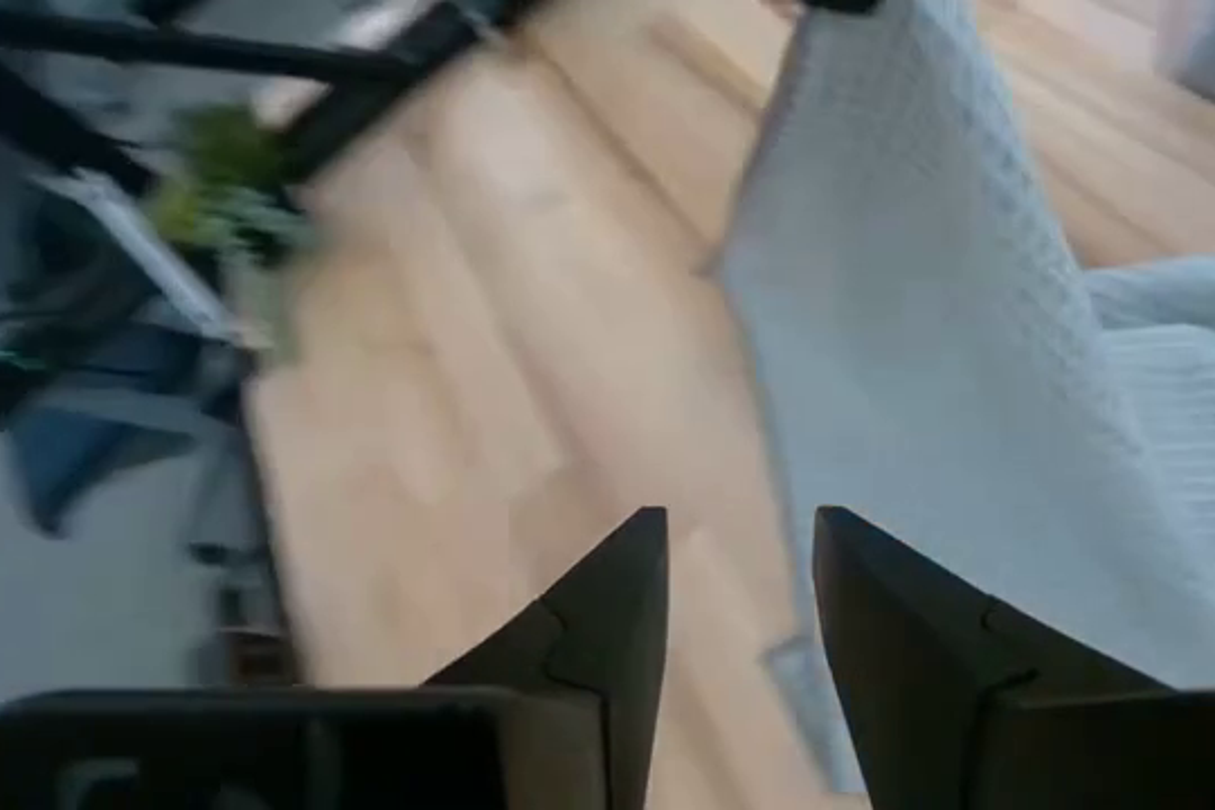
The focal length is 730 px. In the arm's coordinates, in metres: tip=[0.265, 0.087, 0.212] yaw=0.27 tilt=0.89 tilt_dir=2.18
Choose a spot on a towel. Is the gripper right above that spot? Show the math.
Towel: at (1130, 451)
Where the gripper would land: (921, 683)
Offset right in the picture: about 0.085 m
Offset up in the picture: about 0.065 m
Picture right, in the arm's axes = (cos(yaw), sin(yaw)) = (cos(0.27), sin(0.27)) = (0.964, 0.267)
Picture up, in the arm's axes = (-sin(yaw), cos(yaw)) = (-0.267, 0.964)
Move = offset right * picture right + offset up * picture up = 0.085 * (0.964, 0.267) + 0.065 * (-0.267, 0.964) = (0.065, 0.085) m
New position = tip + move = (0.265, 0.087) + (0.065, 0.085) = (0.330, 0.172) m
Length of the move = sqrt(0.065^2 + 0.085^2) = 0.107 m
Lined up (within 0.02 m)? 0.107 >= 0.02, so no
